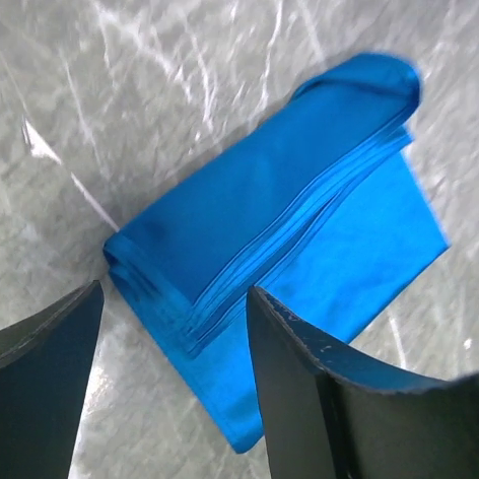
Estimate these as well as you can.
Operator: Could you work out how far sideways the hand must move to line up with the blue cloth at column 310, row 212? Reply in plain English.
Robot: Seen from the wrist camera, the blue cloth is offset from the fingertips by 9.0 centimeters right.
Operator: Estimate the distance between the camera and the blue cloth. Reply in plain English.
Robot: In camera coordinates, the blue cloth has a depth of 27.8 centimeters.
